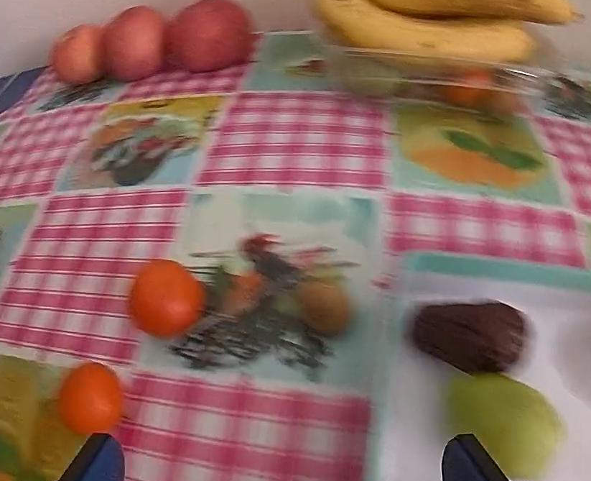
[request] How far away from the viewer does the spot at pixel [29, 413] sit?
[reply] about 196 mm
[request] What depth does the camera see the spot at pixel [431, 27] at?
[reply] about 279 mm
[request] Camera distance of the spot at pixel [109, 303]?
[reply] about 238 mm
[request] The spot at pixel [70, 305] nearer to the lens than the spot at pixel [393, 78]?
[reply] yep
[request] Work out whether the spot at pixel [3, 417] or the spot at pixel [25, 53] is the more distant one.
[reply] the spot at pixel [25, 53]
[request] Let me check the distance from the spot at pixel [70, 305] to the spot at pixel [431, 27].
[reply] about 302 mm
